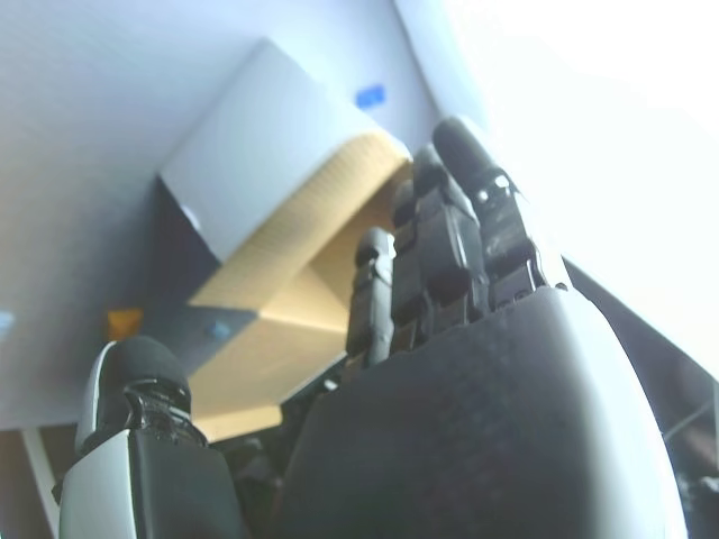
Depth estimate for the point at (48, 409), please. [millimeters] Roughly is fine.

413 mm

How much extra distance from the camera does the point at (69, 382) have compared with the point at (198, 49)? [millimeters] Roughly is fine.

140 mm

Determine whether the point at (301, 166) is positioned farther from the camera than the point at (237, 85). Answer yes or no.

no

distance from camera to the point at (328, 78)? [millimeters] Roughly is fine.

352 mm

Find the distance between the point at (208, 101) and the camera. [millimeters] Roughly is fine.

294 mm

